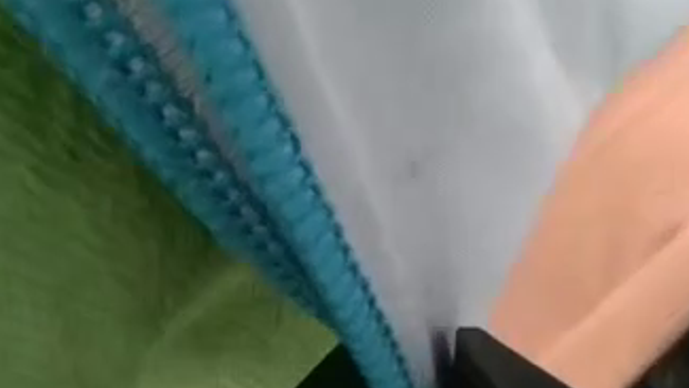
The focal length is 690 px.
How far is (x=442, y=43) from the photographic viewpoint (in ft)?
0.400

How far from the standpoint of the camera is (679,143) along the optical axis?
0.623 ft

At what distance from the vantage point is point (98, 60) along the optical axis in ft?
0.245

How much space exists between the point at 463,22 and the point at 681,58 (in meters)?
0.087

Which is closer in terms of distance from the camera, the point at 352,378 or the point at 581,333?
the point at 352,378

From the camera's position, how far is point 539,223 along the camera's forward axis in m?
0.169

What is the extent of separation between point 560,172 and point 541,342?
5.0 cm

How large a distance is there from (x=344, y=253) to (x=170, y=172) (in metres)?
0.024

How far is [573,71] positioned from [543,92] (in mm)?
12

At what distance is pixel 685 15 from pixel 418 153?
0.302 feet

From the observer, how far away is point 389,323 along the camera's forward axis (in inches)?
3.68

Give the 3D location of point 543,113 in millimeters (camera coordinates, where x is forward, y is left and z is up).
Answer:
(148, -43, 17)

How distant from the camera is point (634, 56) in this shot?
0.163 meters

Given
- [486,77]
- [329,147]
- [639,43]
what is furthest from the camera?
[639,43]

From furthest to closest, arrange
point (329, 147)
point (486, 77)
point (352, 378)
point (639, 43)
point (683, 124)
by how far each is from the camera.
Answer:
point (683, 124), point (639, 43), point (486, 77), point (329, 147), point (352, 378)

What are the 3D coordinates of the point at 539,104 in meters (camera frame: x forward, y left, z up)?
(0.145, -0.041, 0.019)

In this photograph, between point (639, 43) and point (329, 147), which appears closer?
point (329, 147)

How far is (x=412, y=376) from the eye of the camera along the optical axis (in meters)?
0.093

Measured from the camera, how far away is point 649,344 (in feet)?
0.713

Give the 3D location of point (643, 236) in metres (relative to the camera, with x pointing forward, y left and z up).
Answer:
(0.195, -0.086, -0.012)

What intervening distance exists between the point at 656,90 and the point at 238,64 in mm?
137

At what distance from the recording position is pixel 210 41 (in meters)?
0.075

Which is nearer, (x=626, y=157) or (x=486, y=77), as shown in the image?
(x=486, y=77)
